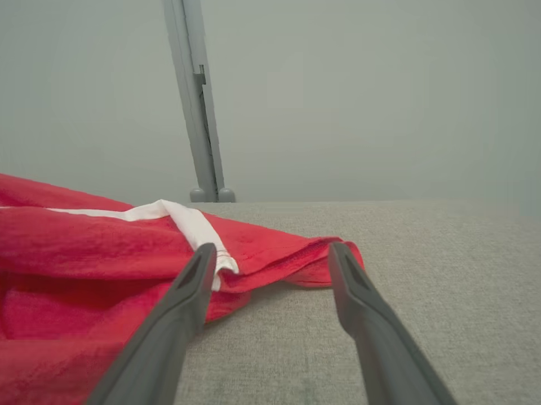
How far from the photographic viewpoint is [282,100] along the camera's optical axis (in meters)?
0.572

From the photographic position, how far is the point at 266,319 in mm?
175

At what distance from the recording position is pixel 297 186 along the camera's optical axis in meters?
0.660

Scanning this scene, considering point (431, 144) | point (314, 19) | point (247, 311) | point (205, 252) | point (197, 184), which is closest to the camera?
point (205, 252)

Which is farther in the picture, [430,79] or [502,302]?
[430,79]

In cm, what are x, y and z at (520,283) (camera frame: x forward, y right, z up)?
(20.3, 19.0, -6.1)

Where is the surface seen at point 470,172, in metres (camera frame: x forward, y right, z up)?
(0.613, 0.437, 0.064)

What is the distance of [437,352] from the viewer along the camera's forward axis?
15.2 centimetres

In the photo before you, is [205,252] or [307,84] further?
[307,84]

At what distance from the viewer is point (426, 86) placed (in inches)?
21.29

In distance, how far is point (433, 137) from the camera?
23.00 inches

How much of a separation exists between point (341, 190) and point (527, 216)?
378mm

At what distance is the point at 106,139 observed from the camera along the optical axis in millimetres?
628

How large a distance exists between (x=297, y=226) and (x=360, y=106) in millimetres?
383

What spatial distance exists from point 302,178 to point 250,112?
185 mm

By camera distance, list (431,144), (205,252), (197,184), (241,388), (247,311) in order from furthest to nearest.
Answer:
1. (197,184)
2. (431,144)
3. (247,311)
4. (241,388)
5. (205,252)

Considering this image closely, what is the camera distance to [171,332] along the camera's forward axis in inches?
2.69

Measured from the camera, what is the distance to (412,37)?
50.5cm

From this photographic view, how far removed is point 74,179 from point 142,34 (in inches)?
15.08

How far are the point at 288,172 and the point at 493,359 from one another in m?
0.529

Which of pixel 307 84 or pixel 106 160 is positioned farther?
pixel 106 160

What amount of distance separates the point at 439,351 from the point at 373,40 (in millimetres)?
524

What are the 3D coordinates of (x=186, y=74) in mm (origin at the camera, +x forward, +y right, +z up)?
(562, -164, 250)
